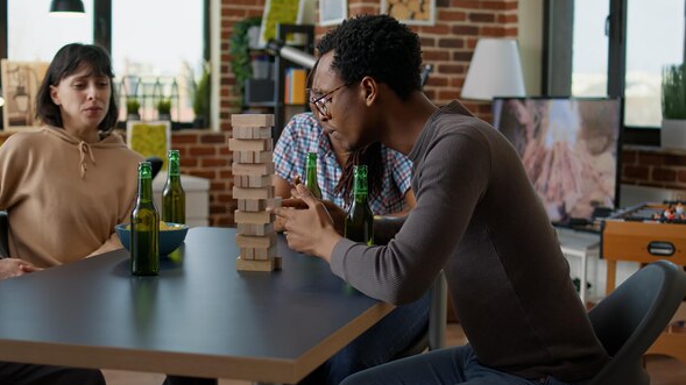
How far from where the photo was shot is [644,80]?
16.8ft

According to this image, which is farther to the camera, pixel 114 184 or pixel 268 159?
pixel 114 184

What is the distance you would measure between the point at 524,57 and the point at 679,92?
1.27 metres

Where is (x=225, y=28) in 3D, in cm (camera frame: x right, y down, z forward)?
(-79, -110, 674)

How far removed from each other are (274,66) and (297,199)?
4330 mm

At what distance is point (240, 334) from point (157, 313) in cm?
21

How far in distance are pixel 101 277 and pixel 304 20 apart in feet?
15.2

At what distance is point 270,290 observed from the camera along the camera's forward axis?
6.30 ft

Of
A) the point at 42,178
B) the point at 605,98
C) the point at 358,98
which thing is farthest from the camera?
the point at 605,98

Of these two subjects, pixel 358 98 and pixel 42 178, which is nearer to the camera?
pixel 358 98

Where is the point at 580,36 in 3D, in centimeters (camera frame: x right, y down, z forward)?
(131, -86, 559)

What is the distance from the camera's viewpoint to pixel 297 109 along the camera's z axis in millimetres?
6302

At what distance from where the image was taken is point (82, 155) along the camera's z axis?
119 inches

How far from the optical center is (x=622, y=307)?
6.54 feet

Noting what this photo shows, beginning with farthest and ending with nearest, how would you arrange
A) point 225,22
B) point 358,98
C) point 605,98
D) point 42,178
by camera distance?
point 225,22 → point 605,98 → point 42,178 → point 358,98

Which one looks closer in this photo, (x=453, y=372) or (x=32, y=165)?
(x=453, y=372)

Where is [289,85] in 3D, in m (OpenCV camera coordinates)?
(-0.32, -0.65, 6.12)

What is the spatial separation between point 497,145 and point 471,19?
3.95m

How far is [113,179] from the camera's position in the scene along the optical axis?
303 cm

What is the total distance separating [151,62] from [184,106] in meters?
0.37

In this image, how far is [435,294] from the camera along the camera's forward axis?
2.66 m

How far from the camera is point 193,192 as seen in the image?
5.74 meters

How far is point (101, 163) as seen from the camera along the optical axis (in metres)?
3.05
